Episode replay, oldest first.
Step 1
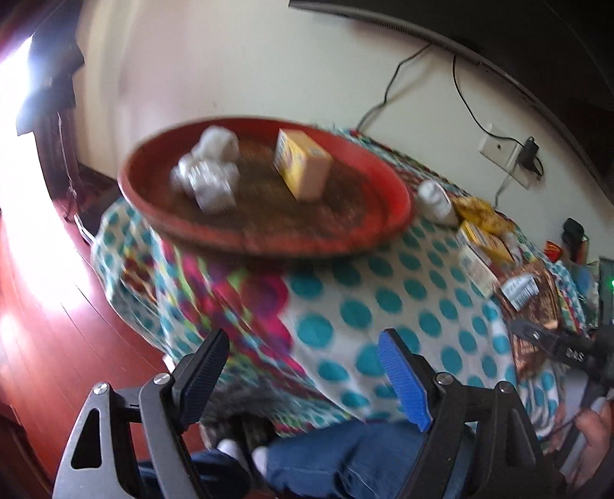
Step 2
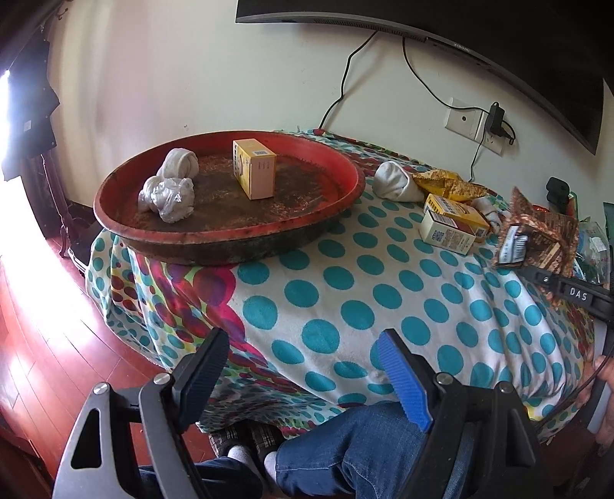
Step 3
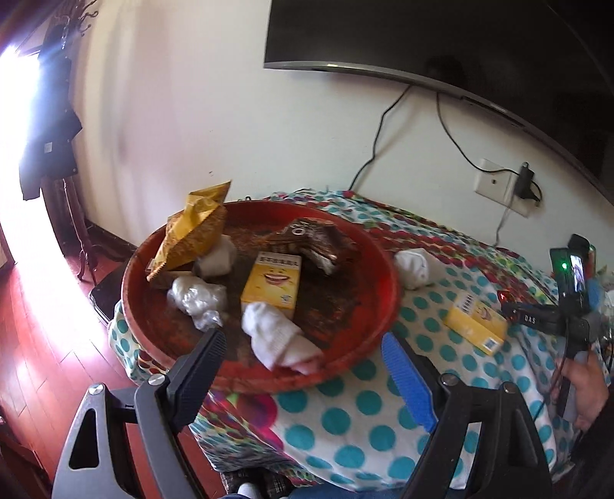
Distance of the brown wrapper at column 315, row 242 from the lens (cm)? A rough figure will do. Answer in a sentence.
It's about 25 cm away.
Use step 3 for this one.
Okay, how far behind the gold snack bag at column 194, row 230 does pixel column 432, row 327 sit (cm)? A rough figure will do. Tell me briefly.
Roughly 3 cm.
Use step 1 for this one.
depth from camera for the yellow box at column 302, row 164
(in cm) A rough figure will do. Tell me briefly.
21 cm.
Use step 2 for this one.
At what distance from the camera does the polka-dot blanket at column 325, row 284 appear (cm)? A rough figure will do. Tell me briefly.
About 17 cm from the camera.
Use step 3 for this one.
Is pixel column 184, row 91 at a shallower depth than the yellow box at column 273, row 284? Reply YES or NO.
NO
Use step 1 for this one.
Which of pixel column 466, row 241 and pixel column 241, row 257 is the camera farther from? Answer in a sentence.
Pixel column 466, row 241 is farther.
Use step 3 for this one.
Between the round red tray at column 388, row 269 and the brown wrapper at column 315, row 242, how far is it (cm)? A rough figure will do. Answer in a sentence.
I get 10 cm.
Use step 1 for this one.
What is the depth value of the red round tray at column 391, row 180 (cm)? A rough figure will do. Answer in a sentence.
I'd estimate 27 cm.
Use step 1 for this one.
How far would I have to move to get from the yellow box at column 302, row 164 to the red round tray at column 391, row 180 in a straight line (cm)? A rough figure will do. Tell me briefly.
roughly 13 cm
